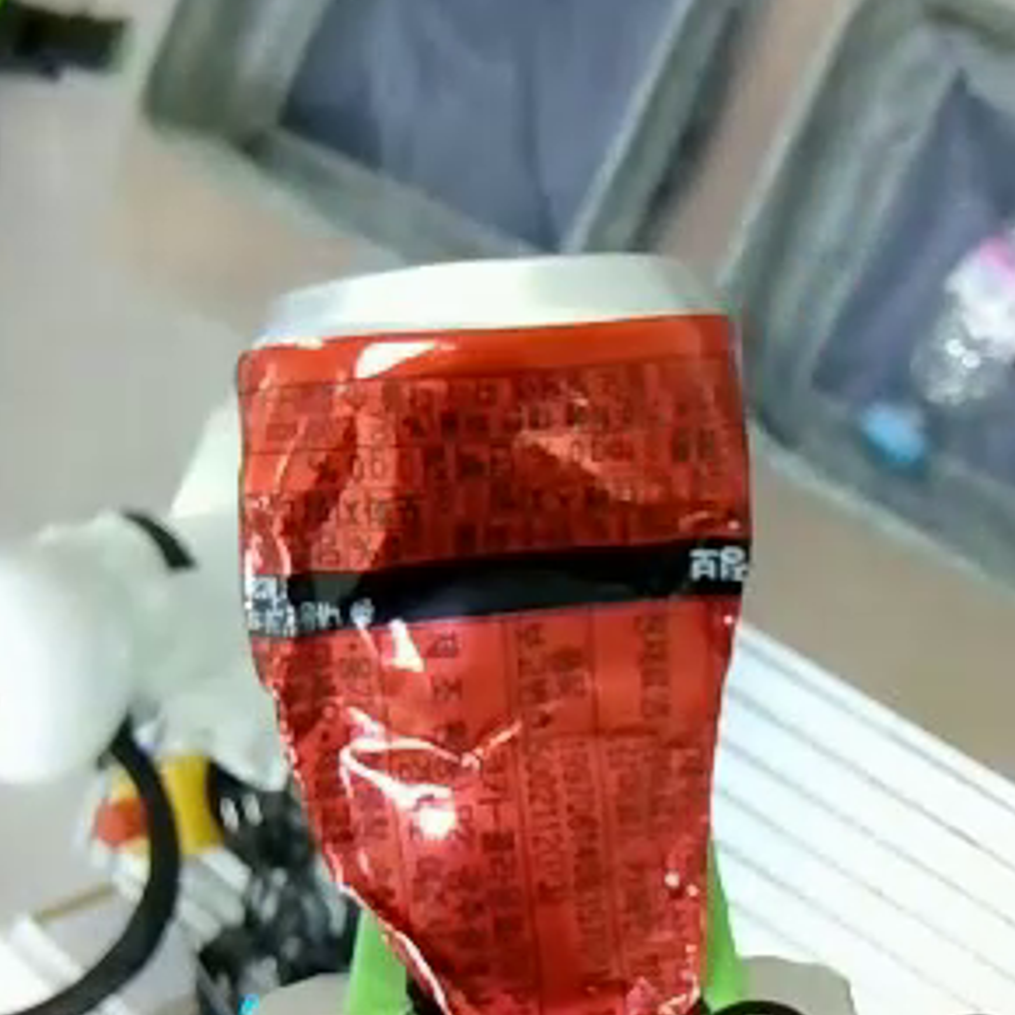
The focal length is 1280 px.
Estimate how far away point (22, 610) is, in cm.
54.7
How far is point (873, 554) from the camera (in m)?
0.593
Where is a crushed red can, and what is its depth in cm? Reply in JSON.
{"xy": [498, 467], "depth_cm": 10.4}
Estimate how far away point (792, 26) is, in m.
0.580
